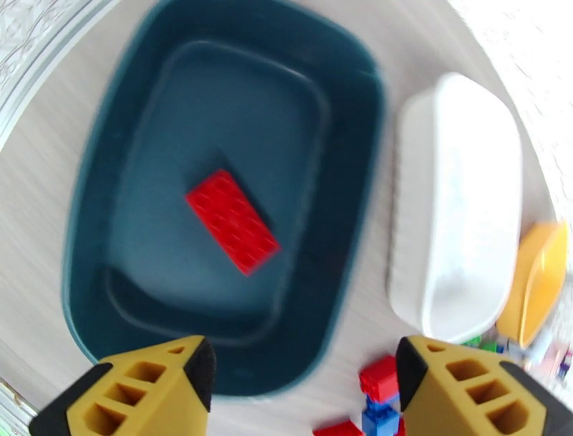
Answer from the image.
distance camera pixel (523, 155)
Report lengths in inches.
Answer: 16.1 inches
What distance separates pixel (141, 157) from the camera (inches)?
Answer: 7.3 inches
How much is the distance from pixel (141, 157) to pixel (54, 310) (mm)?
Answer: 139 millimeters
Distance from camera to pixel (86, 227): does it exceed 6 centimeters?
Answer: yes
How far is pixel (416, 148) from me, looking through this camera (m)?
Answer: 0.241 meters
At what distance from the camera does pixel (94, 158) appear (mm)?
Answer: 125 millimeters
